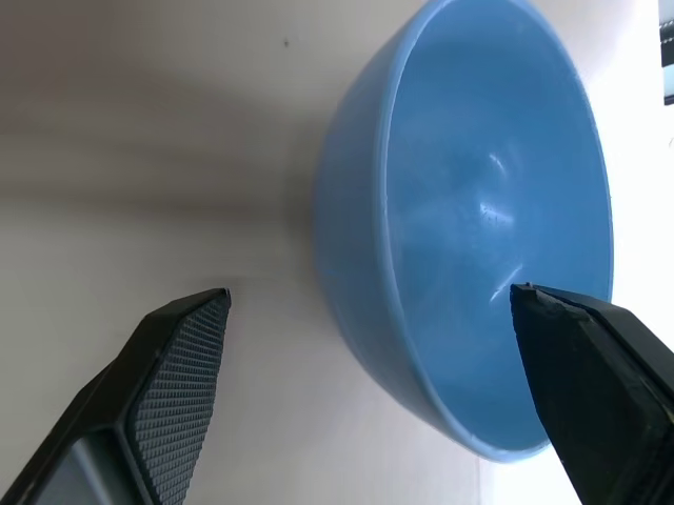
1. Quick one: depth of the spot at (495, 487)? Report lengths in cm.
20.6
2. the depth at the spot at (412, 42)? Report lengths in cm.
9.0
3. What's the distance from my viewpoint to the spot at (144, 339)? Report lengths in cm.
7.1
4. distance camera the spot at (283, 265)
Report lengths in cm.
12.9
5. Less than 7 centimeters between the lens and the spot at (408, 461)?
no
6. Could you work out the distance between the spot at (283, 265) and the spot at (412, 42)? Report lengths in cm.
7.1
